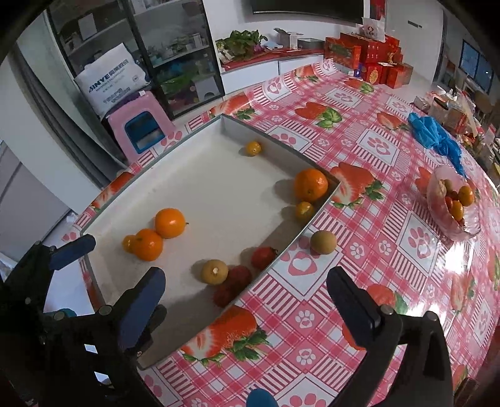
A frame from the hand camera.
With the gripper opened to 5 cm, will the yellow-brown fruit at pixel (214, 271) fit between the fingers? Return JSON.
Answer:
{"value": true}
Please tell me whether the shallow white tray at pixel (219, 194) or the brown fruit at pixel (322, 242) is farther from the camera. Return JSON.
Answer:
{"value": "shallow white tray"}
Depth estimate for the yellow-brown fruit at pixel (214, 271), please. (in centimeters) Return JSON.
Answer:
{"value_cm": 17.2}
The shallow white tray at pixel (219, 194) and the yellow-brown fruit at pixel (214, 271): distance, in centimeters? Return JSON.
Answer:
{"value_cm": 10.8}
